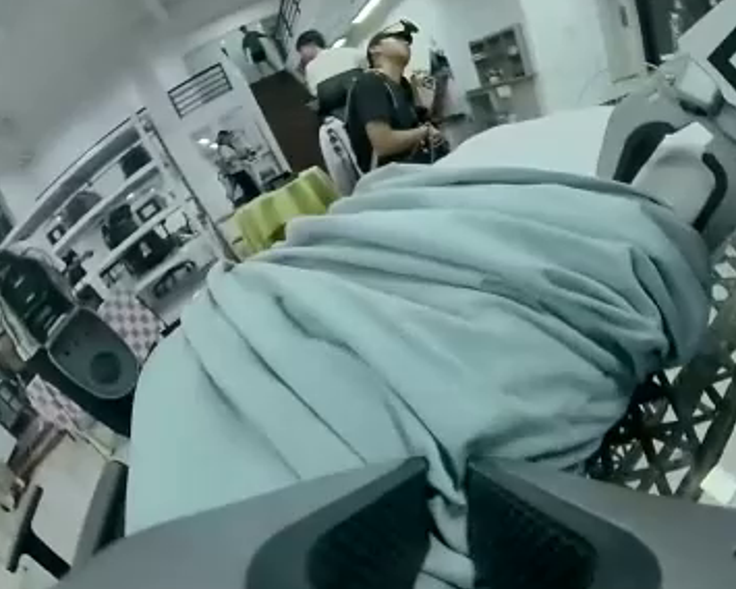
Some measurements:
Find the depth of the point at (193, 195). Measure in m.
Answer: around 3.21 m
Does the point at (575, 102) appear deeper in the image than the point at (394, 79)?
Answer: yes
So is the point at (264, 222) further from the camera than 1 m, would you say?
Answer: yes
How far does the camera sit from the point at (405, 133)? Measure in m.
Answer: around 1.20 m
For this image, determine the depth of the point at (345, 171). Measure in m.
Answer: around 1.36 m
How far does the camera sit from the point at (446, 44)? Measure in m.
Answer: around 3.64 m
how far between the point at (394, 79) and the point at (405, 133)
Measure in m.
Answer: around 0.26 m
